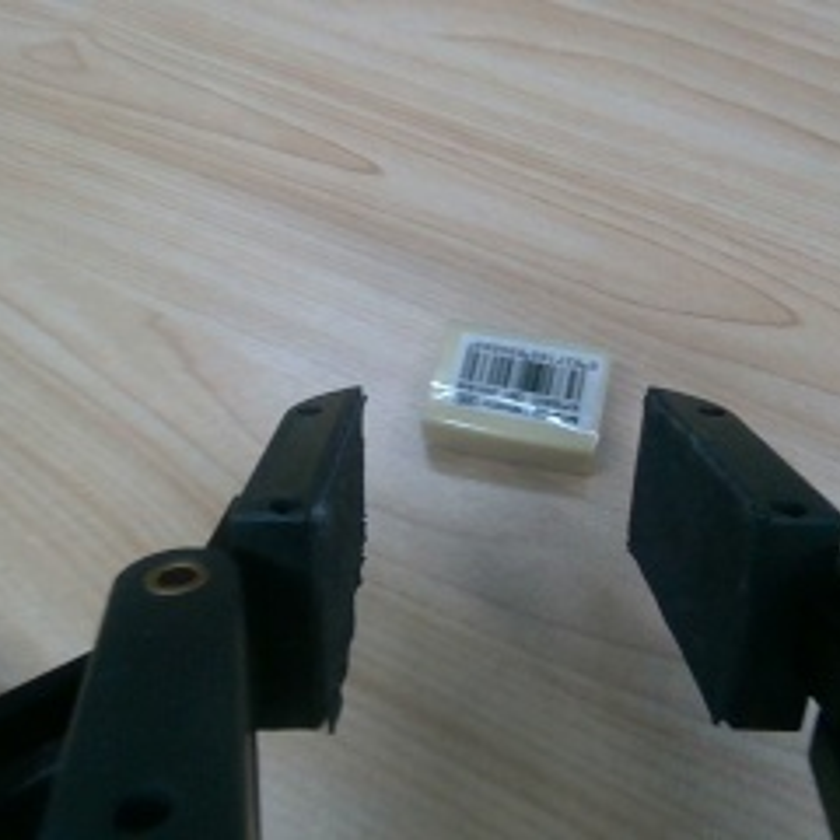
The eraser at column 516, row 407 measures 2.2 cm across.
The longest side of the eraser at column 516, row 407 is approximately 3.2 cm.
